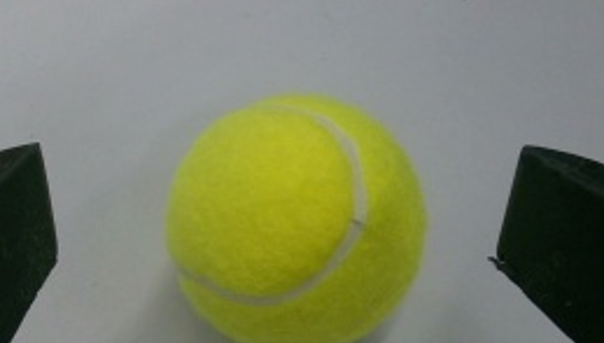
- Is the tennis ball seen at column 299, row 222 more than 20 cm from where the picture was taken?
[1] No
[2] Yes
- 1
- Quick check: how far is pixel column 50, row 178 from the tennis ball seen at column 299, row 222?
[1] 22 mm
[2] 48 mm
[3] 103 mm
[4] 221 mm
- 3
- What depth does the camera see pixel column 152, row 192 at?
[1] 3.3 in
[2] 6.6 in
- 2
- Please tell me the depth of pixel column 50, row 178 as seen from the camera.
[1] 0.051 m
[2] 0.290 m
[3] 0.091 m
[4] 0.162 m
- 4
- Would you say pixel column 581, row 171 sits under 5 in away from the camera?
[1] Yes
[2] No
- 1
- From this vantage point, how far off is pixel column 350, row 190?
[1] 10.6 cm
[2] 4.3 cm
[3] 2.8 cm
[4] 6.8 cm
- 1
